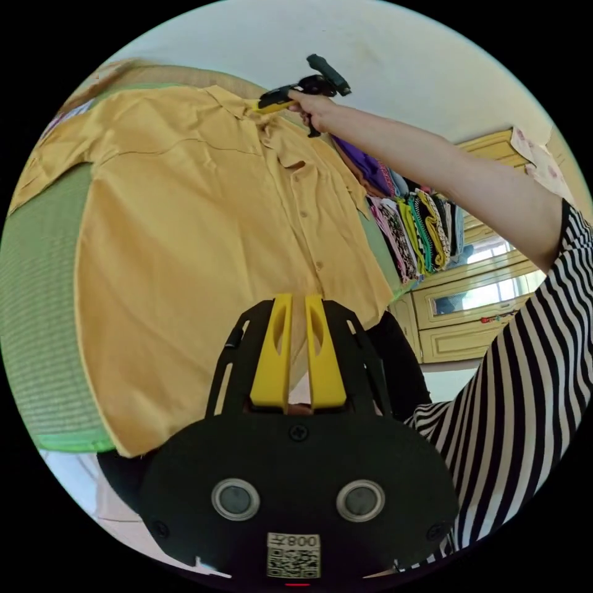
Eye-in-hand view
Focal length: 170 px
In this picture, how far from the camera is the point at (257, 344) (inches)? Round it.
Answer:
Roughly 3 in.
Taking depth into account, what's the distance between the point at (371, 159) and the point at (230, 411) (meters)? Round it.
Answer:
0.95 m or so.
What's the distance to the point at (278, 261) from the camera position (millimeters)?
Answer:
About 263 mm.
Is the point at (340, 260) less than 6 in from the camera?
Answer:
No.
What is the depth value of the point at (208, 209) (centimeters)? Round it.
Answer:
I'd say 20 cm.
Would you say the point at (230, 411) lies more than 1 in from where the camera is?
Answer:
Yes.
